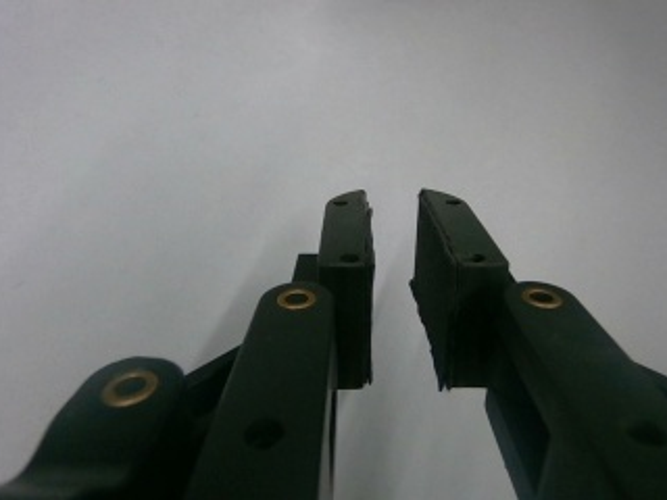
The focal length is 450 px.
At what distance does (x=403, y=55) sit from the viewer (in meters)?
0.184

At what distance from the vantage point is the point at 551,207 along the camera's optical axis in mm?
160

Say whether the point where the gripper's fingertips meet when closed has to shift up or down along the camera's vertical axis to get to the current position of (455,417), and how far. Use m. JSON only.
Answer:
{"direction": "down", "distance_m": 0.050}

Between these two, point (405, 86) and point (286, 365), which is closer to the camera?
point (286, 365)

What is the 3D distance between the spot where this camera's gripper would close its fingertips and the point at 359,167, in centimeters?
5.3

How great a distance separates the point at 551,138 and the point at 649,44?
0.102m

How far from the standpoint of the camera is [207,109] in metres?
0.156

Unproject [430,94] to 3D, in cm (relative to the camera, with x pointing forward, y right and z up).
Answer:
(17.6, 3.9, 6.1)

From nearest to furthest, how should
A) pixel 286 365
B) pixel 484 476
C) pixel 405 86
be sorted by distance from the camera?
pixel 286 365, pixel 484 476, pixel 405 86

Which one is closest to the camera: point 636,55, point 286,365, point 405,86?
point 286,365

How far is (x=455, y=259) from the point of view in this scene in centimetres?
7.6

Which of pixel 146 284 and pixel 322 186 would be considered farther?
pixel 322 186

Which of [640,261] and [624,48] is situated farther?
[624,48]

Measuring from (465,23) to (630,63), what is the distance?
8.4cm

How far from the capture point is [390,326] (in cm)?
13.0

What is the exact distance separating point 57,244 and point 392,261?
9.4 centimetres

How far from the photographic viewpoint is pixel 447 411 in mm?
121

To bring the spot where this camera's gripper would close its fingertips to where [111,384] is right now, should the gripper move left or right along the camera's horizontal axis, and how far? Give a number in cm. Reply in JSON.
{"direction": "left", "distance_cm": 4.0}

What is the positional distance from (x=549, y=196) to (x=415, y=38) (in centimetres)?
8.8

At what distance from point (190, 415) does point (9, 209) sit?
10.4 centimetres

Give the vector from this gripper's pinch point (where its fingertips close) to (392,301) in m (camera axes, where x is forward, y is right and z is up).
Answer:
(0.027, 0.006, -0.020)

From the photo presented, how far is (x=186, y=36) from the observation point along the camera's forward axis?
0.169 m

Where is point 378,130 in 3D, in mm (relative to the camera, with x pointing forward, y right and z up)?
(163, 17, 43)

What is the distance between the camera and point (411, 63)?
0.183 metres

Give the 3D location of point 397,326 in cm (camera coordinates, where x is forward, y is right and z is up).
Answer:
(13.1, 1.9, -2.2)

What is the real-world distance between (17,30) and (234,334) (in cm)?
12.9

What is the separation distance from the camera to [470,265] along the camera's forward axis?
0.074 m
